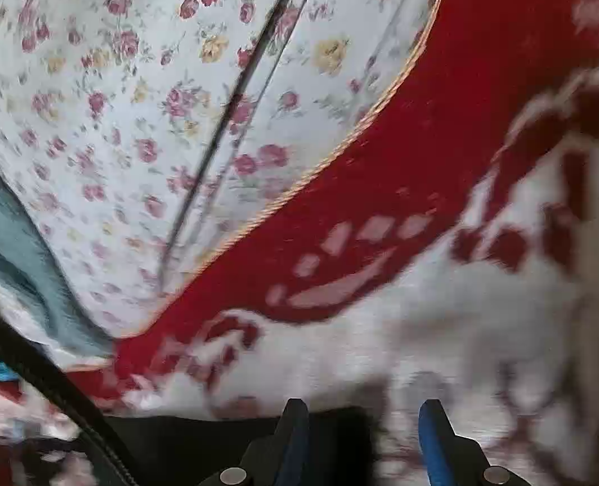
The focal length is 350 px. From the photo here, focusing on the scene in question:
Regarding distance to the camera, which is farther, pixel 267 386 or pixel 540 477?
pixel 267 386

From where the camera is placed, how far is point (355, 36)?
7.15 inches

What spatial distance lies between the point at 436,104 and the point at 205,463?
0.25 m

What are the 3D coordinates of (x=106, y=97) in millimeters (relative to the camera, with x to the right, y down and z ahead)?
(-200, -159, 295)

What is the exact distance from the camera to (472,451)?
73 millimetres

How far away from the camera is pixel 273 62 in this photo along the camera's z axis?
0.21 m

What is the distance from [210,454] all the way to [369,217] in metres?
0.18

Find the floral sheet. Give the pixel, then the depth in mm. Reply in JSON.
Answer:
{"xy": [142, 109], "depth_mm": 280}

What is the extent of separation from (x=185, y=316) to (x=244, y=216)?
5.10 inches

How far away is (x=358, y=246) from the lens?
20.8 cm

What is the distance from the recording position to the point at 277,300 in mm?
236

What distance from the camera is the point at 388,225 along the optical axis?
0.650ft

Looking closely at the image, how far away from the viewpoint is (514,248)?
130mm

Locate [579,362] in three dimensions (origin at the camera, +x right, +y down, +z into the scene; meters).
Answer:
(0.101, 0.039, 0.090)

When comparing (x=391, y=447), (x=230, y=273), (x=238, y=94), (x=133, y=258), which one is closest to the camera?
(x=391, y=447)

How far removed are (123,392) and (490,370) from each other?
1.676ft

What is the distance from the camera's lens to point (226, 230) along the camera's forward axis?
1.040ft

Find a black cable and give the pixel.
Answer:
(46, 367)

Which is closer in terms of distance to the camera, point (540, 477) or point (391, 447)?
point (540, 477)
